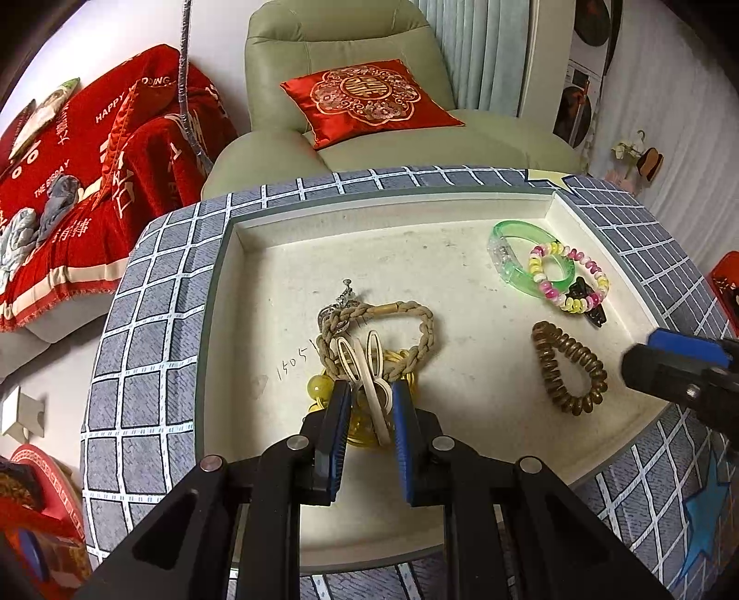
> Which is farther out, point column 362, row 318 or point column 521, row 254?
point column 521, row 254
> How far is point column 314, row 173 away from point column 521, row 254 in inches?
15.6
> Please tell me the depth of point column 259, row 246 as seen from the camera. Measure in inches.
8.0
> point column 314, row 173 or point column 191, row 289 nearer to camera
point column 191, row 289
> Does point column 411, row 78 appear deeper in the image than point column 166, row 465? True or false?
true
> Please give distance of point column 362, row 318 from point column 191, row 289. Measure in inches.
5.5
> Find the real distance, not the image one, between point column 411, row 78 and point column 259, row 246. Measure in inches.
35.4
